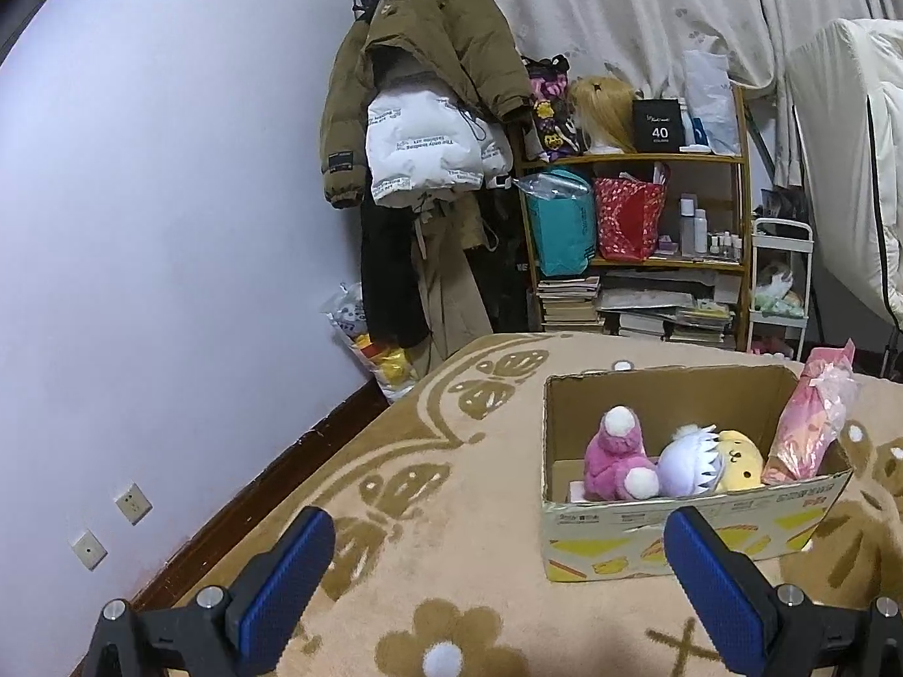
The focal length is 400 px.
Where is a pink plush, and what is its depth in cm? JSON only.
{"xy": [619, 471], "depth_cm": 24.1}
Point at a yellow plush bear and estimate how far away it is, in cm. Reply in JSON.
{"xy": [741, 459], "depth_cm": 28.3}
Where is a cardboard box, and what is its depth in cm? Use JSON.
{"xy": [590, 541], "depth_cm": 26.1}
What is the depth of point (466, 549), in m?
0.348
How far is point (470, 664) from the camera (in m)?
0.249
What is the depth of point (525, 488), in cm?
40.2
